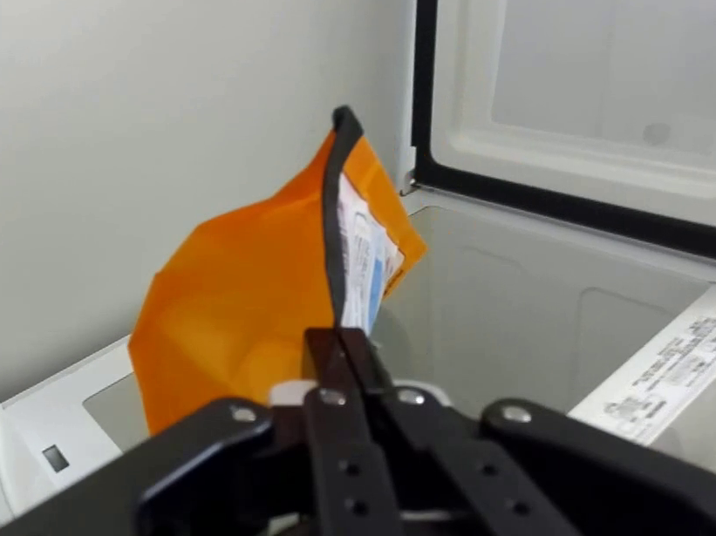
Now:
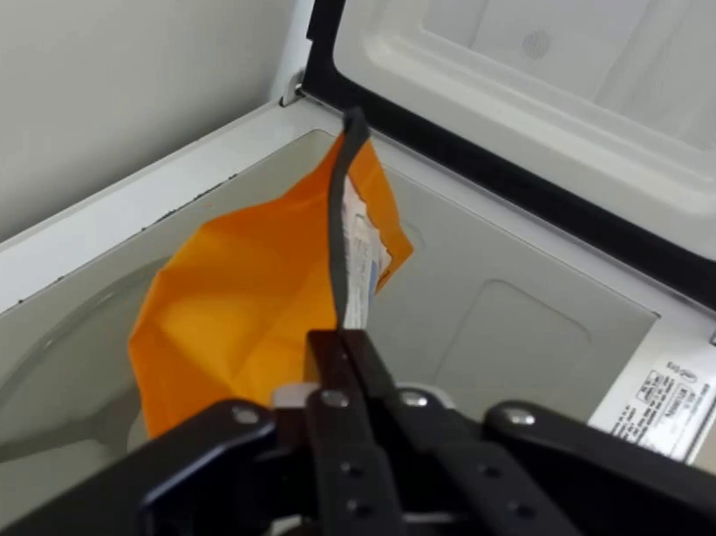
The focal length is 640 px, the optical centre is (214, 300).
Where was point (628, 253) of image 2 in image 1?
[678, 241]
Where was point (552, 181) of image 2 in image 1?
[606, 201]
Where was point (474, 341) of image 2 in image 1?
[586, 343]
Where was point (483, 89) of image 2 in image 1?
[542, 151]
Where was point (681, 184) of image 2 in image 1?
[698, 180]
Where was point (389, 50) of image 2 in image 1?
[472, 141]
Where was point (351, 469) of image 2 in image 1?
on the gripper
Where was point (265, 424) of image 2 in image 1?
on the gripper
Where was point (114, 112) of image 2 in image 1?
hidden
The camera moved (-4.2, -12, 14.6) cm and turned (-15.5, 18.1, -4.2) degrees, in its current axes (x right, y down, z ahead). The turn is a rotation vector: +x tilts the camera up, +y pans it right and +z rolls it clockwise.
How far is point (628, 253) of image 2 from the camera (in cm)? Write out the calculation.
Same point in image 1: (678, 241)
Lens distortion: small
Without the rotation = (678, 241) rotated by (15.5, -18.1, 4.2) degrees = (443, 105)
Disparity in x = 443 - 628 = -185 px
Pixels from centre = 443 - 214 = 229 px
Depth = (focal length × move right - pixels from centre × move ahead) / disparity = (640 × (-4.2) - 229 × 14.6) / (-185) = (-2688 - 3343.4) / (-185) = -6031.4 / (-185) = 32.6 cm
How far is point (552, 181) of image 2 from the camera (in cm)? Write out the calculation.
Same point in image 1: (606, 201)
Lens distortion: small
Without the rotation = (606, 201) rotated by (15.5, -18.1, 4.2) degrees = (394, 58)
Disparity in x = 394 - 552 = -158 px
Pixels from centre = 394 - 214 = 180 px
Depth = (focal length × move right - pixels from centre × move ahead) / disparity = (640 × (-4.2) - 180 × 14.6) / (-158) = (-2688 - 2628) / (-158) = -5316 / (-158) = 33.6 cm
